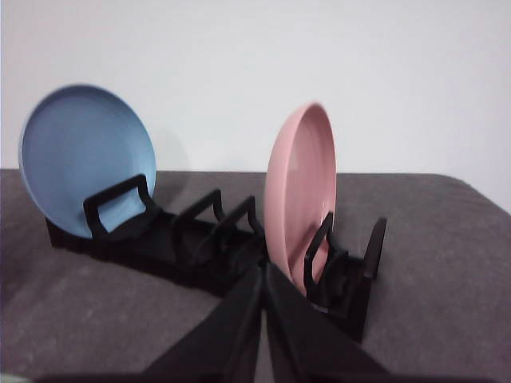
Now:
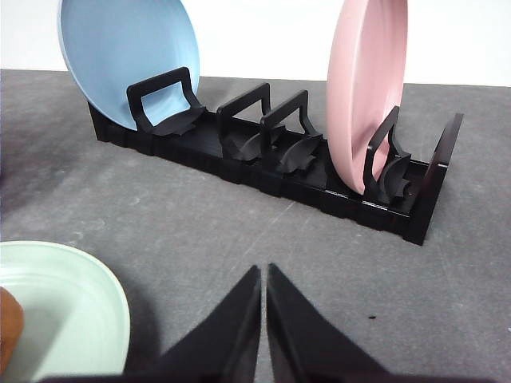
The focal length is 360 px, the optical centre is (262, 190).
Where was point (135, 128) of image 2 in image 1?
[90, 236]
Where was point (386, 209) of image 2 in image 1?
[327, 311]
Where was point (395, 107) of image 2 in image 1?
[329, 213]
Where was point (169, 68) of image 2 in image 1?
[125, 175]
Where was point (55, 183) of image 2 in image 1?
[6, 298]
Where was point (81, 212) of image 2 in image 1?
[32, 331]
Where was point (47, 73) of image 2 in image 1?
[3, 172]
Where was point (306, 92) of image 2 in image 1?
[252, 198]
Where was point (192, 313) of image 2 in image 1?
out of view
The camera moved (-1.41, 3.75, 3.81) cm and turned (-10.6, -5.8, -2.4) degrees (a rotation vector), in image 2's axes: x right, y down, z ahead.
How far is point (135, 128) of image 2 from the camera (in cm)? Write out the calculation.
Match in image 1: (90, 236)
Lens distortion: small
With the camera's turn undone = (90, 236) rotated by (10.6, 5.8, 2.4) degrees = (133, 162)
Disparity in y = 162 - 128 = 34 px
Pixels from centre = 162 - 190 = -28 px
Depth = (focal length * move down - pixels from centre * move ahead) / disparity = (360 * 3.75 - (-28) * 3.81) / 34 = (1350 - (-106.68)) / 34 = 1456.68 / 34 = 42.8 cm
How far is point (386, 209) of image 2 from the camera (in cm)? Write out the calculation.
Match in image 1: (327, 311)
Lens distortion: small
With the camera's turn undone = (327, 311) rotated by (10.6, 5.8, 2.4) degrees = (358, 246)
Disparity in y = 246 - 209 = 37 px
Pixels from centre = 246 - 190 = 56 px
Depth = (focal length * move down - pixels from centre * move ahead) / disparity = (360 * 3.75 - 56 * 3.81) / 37 = (1350 - 213.36) / 37 = 1136.64 / 37 = 30.7 cm
